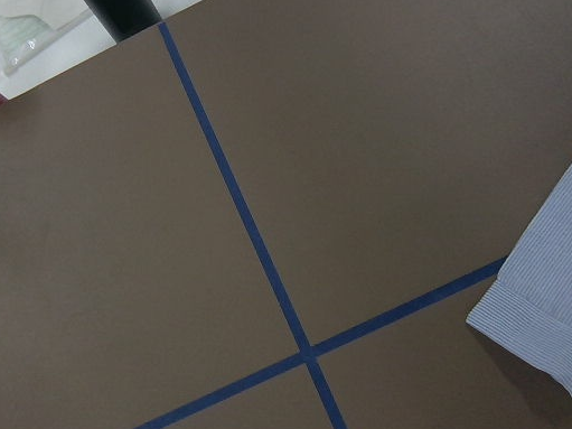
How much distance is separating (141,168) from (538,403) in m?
0.405

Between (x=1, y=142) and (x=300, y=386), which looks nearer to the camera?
(x=300, y=386)

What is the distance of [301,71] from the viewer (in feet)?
1.718

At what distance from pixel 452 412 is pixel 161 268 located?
27.8 cm

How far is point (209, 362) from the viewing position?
45.4 cm

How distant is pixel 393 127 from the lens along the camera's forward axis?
19.38 inches

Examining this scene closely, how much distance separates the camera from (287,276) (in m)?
0.466

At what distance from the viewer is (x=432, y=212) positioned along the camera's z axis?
1.521 ft

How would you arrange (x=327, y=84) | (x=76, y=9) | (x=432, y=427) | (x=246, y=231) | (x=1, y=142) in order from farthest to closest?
(x=76, y=9)
(x=1, y=142)
(x=327, y=84)
(x=246, y=231)
(x=432, y=427)

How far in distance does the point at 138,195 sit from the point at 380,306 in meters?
0.255

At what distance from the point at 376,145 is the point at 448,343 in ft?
0.609

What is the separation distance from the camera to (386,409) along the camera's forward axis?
42.3 centimetres

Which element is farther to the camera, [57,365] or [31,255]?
[31,255]

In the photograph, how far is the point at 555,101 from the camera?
1.564 feet

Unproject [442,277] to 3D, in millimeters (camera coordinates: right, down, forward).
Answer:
(132, 53, 447)

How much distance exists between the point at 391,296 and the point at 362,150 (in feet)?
0.449

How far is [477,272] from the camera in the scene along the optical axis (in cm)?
44.4

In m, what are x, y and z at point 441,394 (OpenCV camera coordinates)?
(0.123, 0.143, 0.420)

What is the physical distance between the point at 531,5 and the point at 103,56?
44.0 cm

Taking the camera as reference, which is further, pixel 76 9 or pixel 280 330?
pixel 76 9

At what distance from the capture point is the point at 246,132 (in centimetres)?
51.3

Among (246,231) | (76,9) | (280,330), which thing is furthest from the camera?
(76,9)

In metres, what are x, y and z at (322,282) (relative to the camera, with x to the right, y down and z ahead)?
(0.032, 0.060, 0.460)
